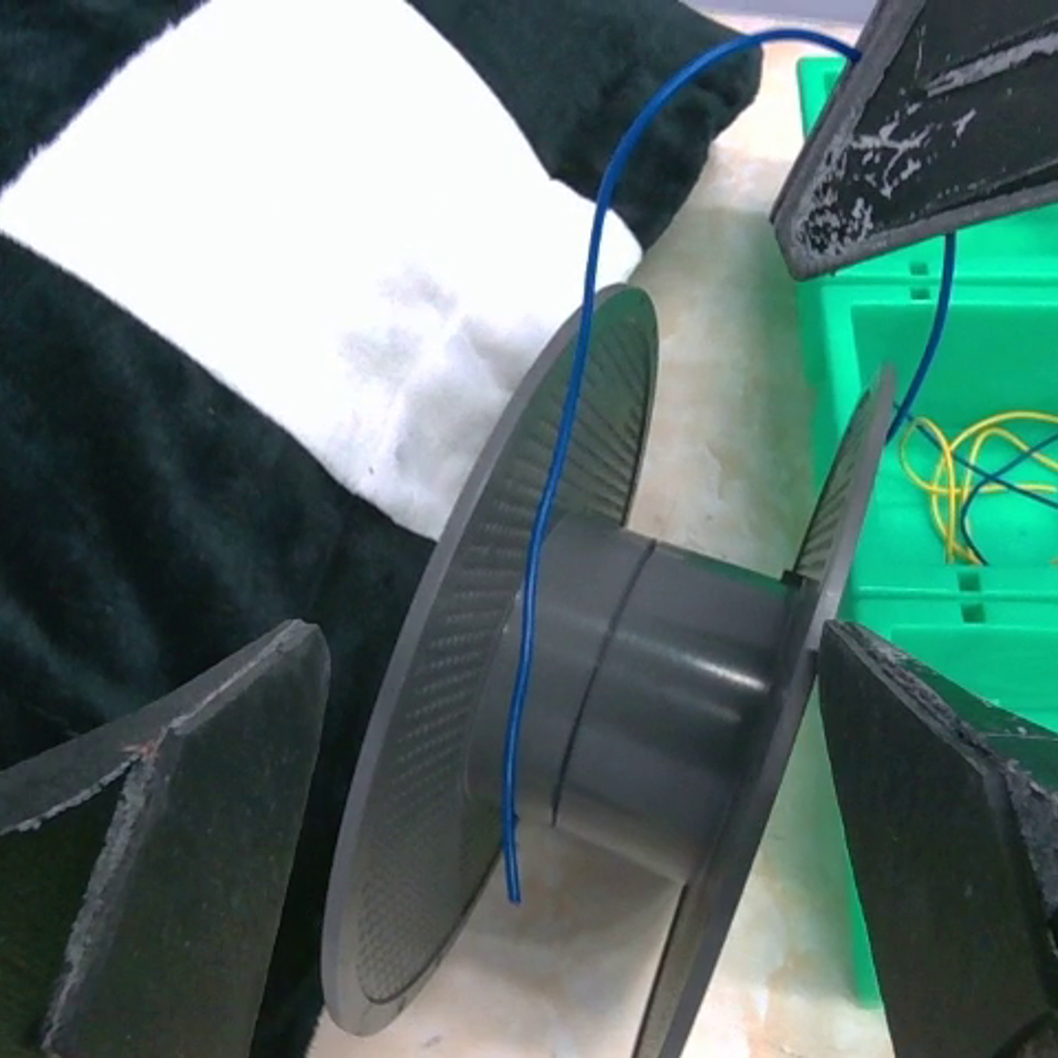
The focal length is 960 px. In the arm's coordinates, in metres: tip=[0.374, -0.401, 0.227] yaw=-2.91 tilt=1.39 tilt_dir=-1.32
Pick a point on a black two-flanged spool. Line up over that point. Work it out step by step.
Black two-flanged spool: pixel (675, 633)
Going straight down, the gripper lands at: (600, 786)
Error right in the picture ≈ 0.019 m
Error up in the picture ≈ 0.033 m
Picture right, in the arm's axes = (cos(yaw), sin(yaw)) = (cos(-2.91), sin(-2.91)) = (-0.973, -0.230)
Picture up, in the arm's axes = (-sin(yaw), cos(yaw)) = (0.230, -0.973)
Move = error right × picture right + error up × picture up = 0.019 × (-0.973, -0.230) + 0.033 × (0.230, -0.973) = (-0.011, -0.036) m
Goal = tip + move = (0.374, -0.401) + (-0.011, -0.036) = (0.363, -0.437) m
Length of the move = √((-0.011)² + (-0.036)²) = 0.038 m
Lined up before moving (within 0.02 m)? 0.038 ≥ 0.02, so no
